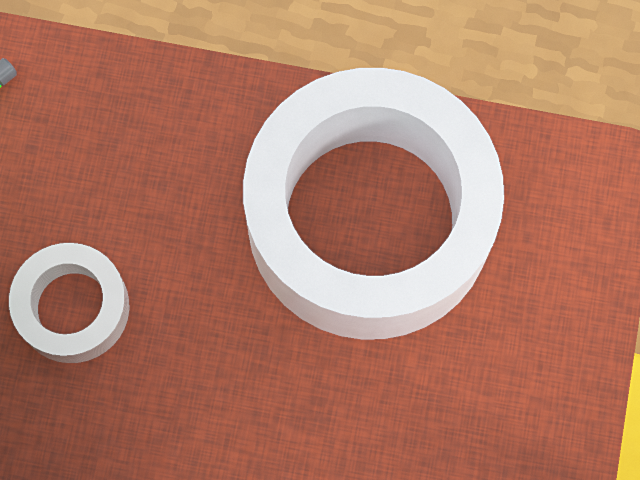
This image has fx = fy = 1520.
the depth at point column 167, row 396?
About 0.676 m.
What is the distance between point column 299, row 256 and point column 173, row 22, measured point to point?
The distance is about 0.938 m.
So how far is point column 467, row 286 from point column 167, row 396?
My estimate is 0.142 m.
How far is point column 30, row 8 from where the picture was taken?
Around 1.546 m.
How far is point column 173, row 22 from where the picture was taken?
I'd say 1.542 m.
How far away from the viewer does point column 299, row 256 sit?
Roughly 0.643 m from the viewpoint.
